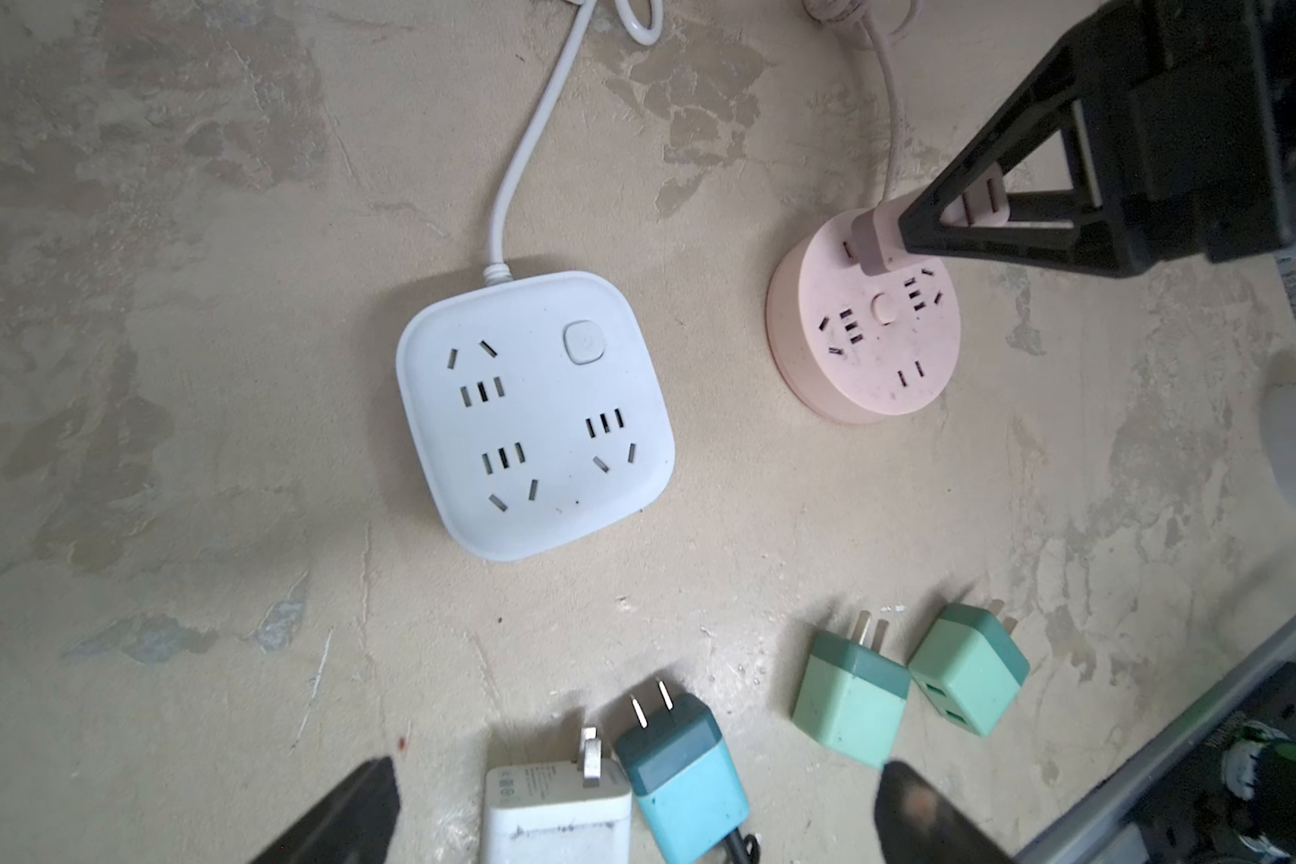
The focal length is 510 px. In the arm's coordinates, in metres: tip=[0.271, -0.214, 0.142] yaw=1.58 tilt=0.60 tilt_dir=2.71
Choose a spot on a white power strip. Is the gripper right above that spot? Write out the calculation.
White power strip: at (556, 813)
Spot straight below the gripper: (545, 587)
Gap right in the picture ≈ 0.001 m
Gap up in the picture ≈ -0.068 m
Picture right, in the arm's axes = (cos(yaw), sin(yaw)) = (cos(1.58), sin(1.58)) = (-0.009, 1.000)
Picture up, in the arm's axes = (-sin(yaw), cos(yaw)) = (-1.000, -0.009)
Move = gap right · picture right + gap up · picture up = 0.001 · (-0.009, 1.000) + (-0.068) · (-1.000, -0.009) = (0.068, 0.002) m
Goal = tip + move = (0.271, -0.214) + (0.068, 0.002) = (0.339, -0.212) m
Length of the move = √(0.068² + 0.002²) = 0.068 m
Lined up (within 0.02 m)? 0.068 ≥ 0.02, so no
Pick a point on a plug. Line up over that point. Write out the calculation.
Plug: at (855, 687)
Spot straight below the gripper: (545, 587)
Gap right in the picture ≈ 0.137 m
Gap up in the picture ≈ -0.044 m
Picture right, in the arm's axes = (cos(yaw), sin(yaw)) = (cos(1.58), sin(1.58)) = (-0.009, 1.000)
Picture up, in the arm's axes = (-sin(yaw), cos(yaw)) = (-1.000, -0.009)
Move = gap right · picture right + gap up · picture up = 0.137 · (-0.009, 1.000) + (-0.044) · (-1.000, -0.009) = (0.043, 0.137) m
Goal = tip + move = (0.271, -0.214) + (0.043, 0.137) = (0.314, -0.077) m
Length of the move = √(0.043² + 0.137²) = 0.144 m
Lined up before the move (within 0.02 m)? 0.144 ≥ 0.02, so no
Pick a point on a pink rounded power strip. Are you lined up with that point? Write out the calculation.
Pink rounded power strip: at (860, 336)
Spot straight below the gripper: (545, 587)
Gap right in the picture ≈ 0.150 m
Gap up in the picture ≈ 0.109 m
Picture right, in the arm's axes = (cos(yaw), sin(yaw)) = (cos(1.58), sin(1.58)) = (-0.009, 1.000)
Picture up, in the arm's axes = (-sin(yaw), cos(yaw)) = (-1.000, -0.009)
Move = gap right · picture right + gap up · picture up = 0.150 · (-0.009, 1.000) + 0.109 · (-1.000, -0.009) = (-0.110, 0.149) m
Goal = tip + move = (0.271, -0.214) + (-0.110, 0.149) = (0.161, -0.065) m
Length of the move = √((-0.110)² + 0.149²) = 0.185 m
Lined up (within 0.02 m)? 0.185 ≥ 0.02, so no
